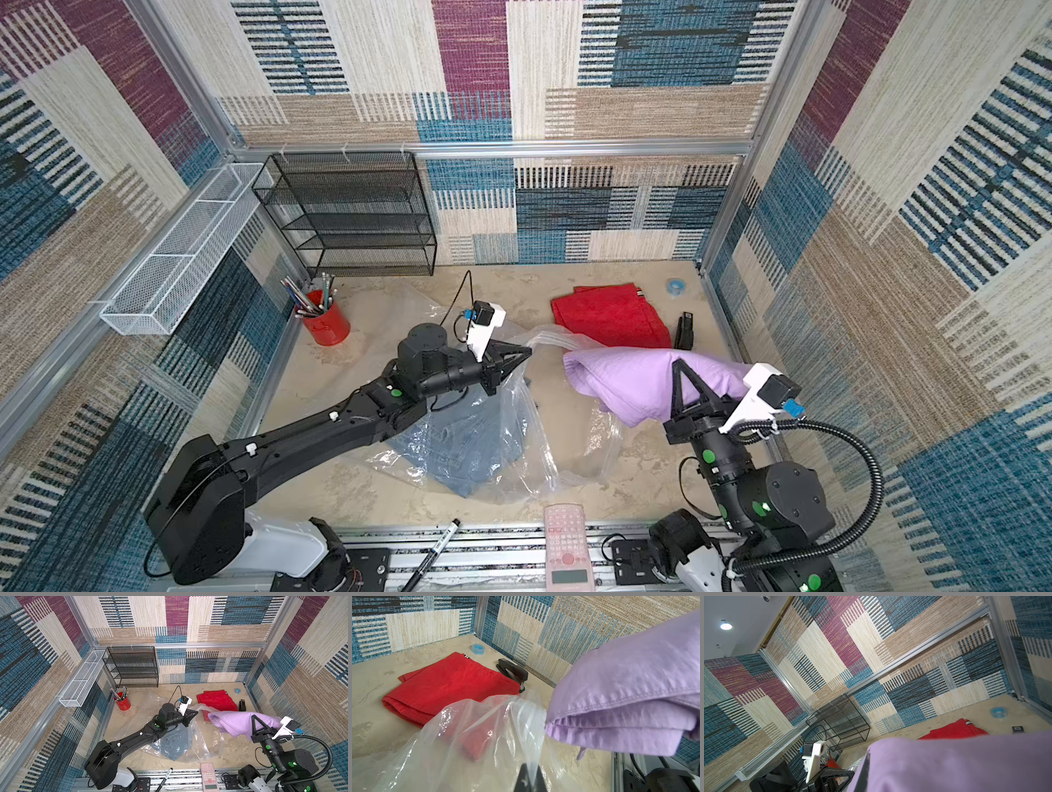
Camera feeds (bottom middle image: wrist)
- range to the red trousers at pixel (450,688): 43.5 centimetres
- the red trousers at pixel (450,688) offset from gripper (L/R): 22.3 centimetres to the left
